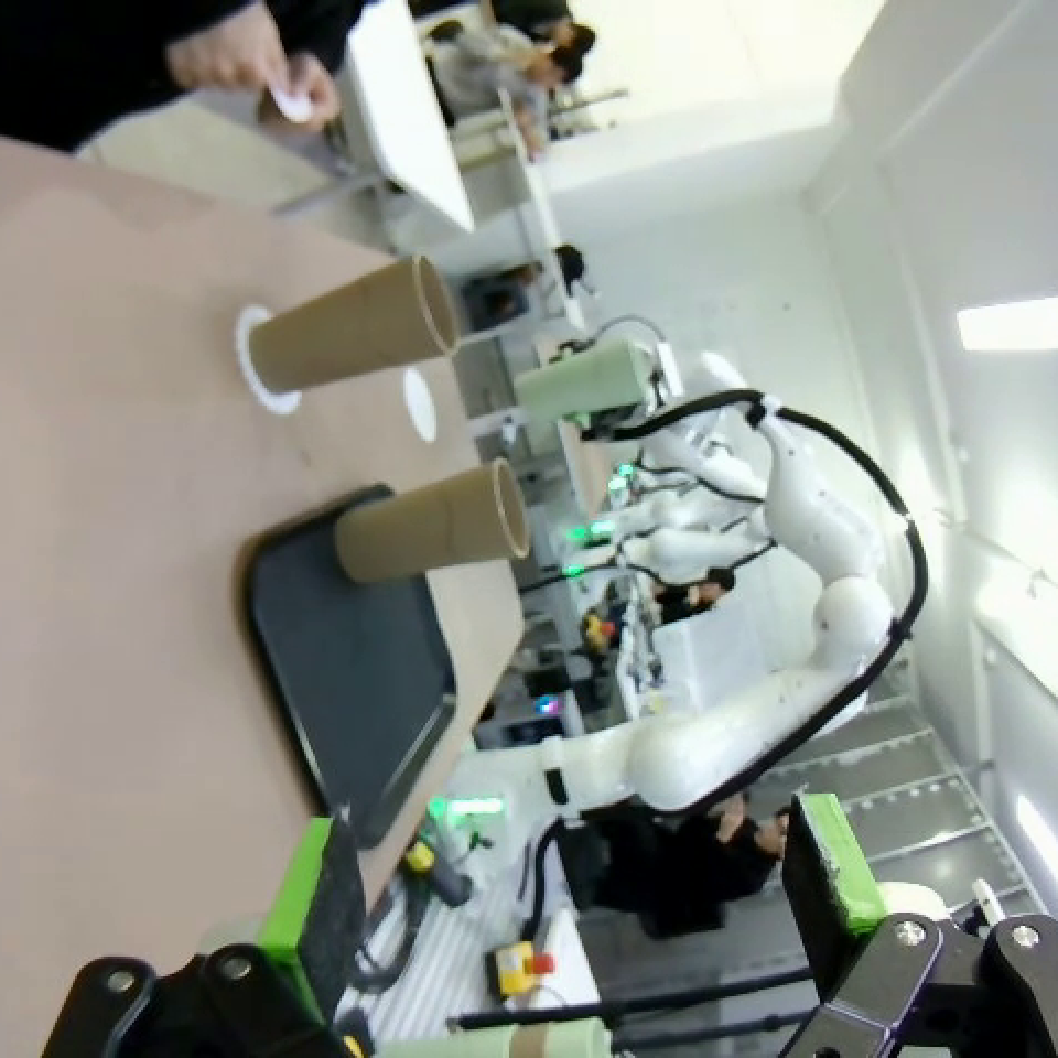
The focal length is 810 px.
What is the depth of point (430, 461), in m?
1.023
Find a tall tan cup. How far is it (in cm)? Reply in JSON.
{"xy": [393, 318], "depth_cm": 59.0}
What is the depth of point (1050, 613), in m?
2.884
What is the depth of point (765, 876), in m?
3.071
